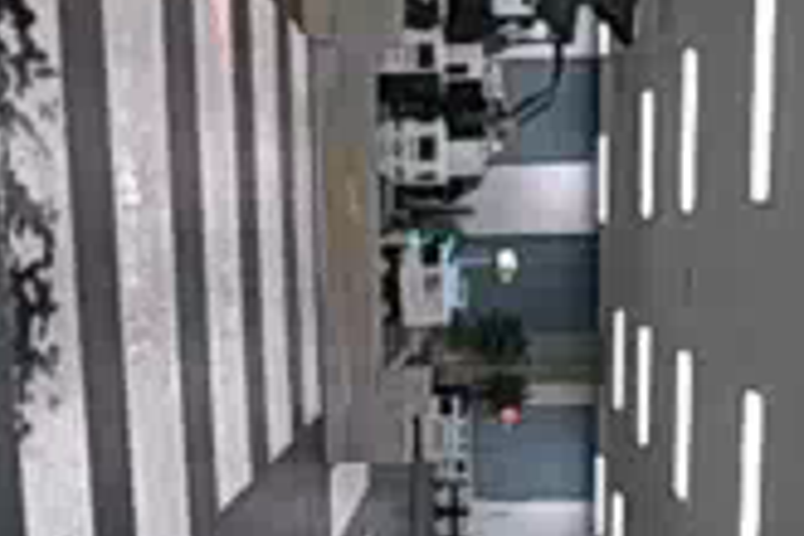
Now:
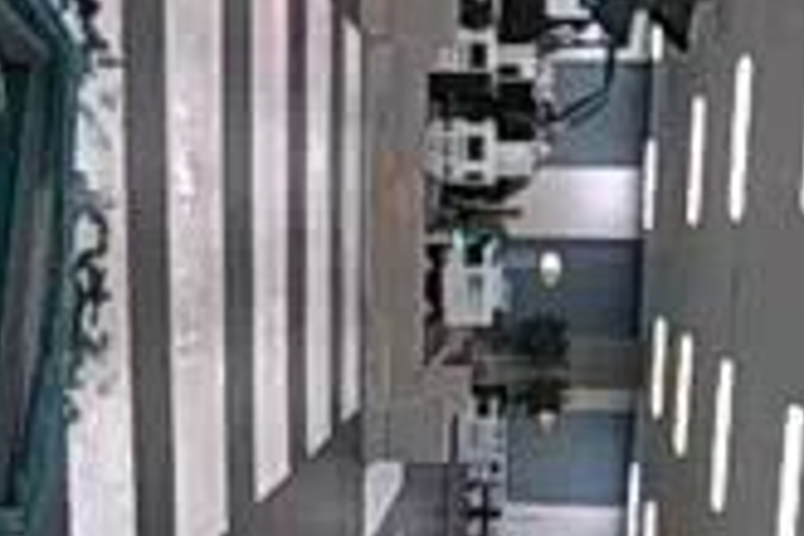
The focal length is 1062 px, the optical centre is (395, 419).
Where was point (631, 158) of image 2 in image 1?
[583, 153]
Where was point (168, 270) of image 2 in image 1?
[117, 279]
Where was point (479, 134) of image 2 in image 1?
[430, 133]
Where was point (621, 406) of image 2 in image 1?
[583, 401]
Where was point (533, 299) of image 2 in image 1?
[490, 297]
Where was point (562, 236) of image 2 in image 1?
[516, 233]
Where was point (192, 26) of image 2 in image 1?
[132, 34]
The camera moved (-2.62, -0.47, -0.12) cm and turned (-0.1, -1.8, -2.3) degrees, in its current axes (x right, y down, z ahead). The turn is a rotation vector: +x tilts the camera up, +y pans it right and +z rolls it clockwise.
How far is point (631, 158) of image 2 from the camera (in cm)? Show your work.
In image 1: (583, 153)
Lens distortion: small
With the camera's turn undone = (583, 153) rotated by (0.1, 1.8, 2.3) degrees = (628, 158)
Shift in x = 628 - 631 = -3 px, too small to triangulate
Estimated depth ≈ 1278.2 cm
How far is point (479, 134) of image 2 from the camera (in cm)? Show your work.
In image 1: (430, 133)
Lens distortion: small
With the camera's turn undone = (430, 133) rotated by (0.1, 1.8, 2.3) degrees = (475, 133)
Shift in x = 475 - 479 = -4 px, too small to triangulate
Estimated depth ≈ 886.0 cm
